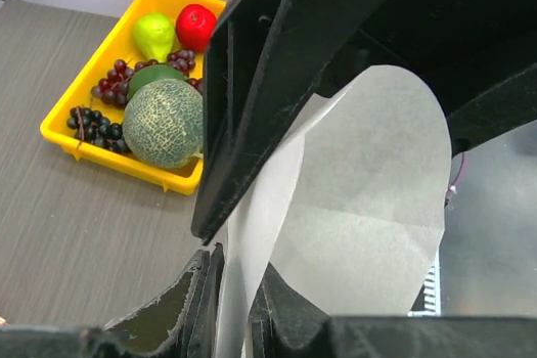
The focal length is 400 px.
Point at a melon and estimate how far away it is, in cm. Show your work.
Position in the image: (163, 116)
Endpoints: (163, 79), (163, 167)
Span in the image = 167 − 79 = 88 px
Real span ≈ 11.2 cm
Depth = focal length × real span / span in the image = 400 × 11.2 / 88 = 50.9 cm
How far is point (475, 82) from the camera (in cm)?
11.7
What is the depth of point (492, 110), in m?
0.118
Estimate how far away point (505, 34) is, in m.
0.110
